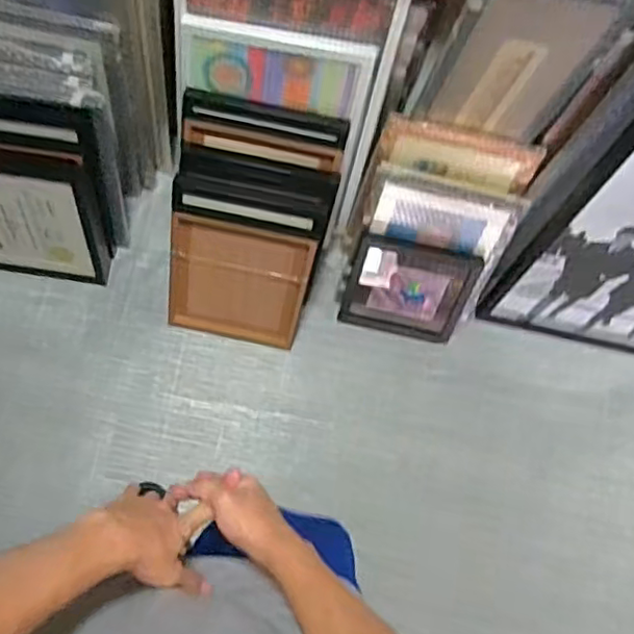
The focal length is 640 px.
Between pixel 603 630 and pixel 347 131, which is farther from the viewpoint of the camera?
pixel 603 630

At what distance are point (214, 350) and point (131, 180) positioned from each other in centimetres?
43.3

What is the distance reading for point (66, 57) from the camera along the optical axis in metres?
1.11

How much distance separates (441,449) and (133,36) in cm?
108.2

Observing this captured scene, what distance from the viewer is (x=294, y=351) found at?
4.804 feet

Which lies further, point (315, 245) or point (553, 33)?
point (315, 245)

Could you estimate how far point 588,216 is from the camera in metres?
1.18

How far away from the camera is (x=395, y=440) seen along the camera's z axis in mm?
1491

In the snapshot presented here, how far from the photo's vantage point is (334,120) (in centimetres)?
119.1

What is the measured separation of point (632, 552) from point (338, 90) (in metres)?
1.16

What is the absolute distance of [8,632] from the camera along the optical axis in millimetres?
383

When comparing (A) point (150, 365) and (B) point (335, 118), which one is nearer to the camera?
(B) point (335, 118)

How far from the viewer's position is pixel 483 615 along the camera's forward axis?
143.7 cm

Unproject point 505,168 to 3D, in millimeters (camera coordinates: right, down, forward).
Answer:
(359, -290, 1291)

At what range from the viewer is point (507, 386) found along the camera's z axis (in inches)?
59.93

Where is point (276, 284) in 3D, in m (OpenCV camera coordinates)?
(-0.088, -0.067, 1.333)

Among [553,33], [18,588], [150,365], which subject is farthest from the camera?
[150,365]

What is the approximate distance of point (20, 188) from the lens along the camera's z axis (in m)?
1.21

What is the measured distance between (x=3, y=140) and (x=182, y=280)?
1.436 ft

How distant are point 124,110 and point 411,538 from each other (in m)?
1.11

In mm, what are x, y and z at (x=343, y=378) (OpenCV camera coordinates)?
(54, 141, 1490)

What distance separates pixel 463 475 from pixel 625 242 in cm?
61.5

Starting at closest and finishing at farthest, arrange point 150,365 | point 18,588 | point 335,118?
point 18,588, point 335,118, point 150,365
